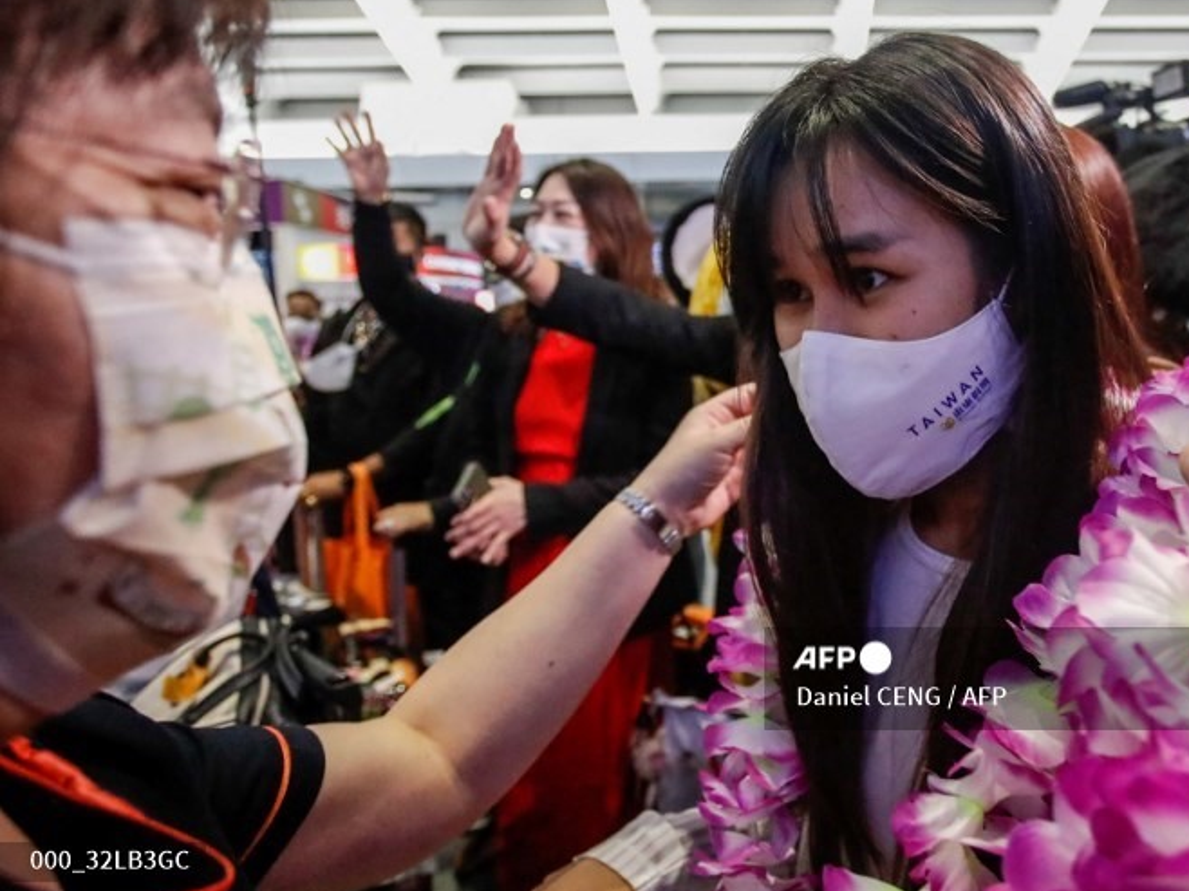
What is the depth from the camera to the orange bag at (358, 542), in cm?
156.1
